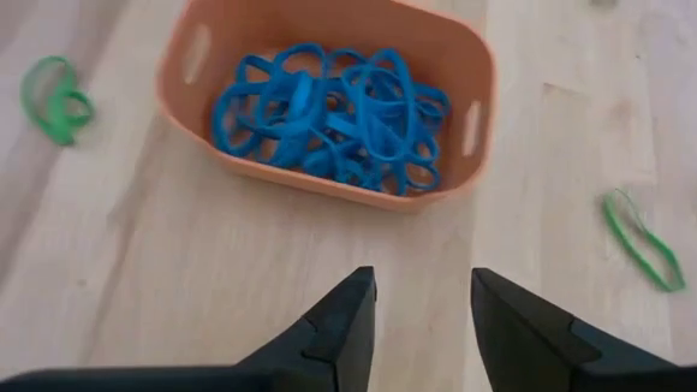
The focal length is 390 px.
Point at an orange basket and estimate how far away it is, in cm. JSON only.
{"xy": [325, 178], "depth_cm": 21.0}
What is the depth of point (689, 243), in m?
0.279
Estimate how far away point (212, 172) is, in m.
0.217
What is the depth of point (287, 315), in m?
0.205
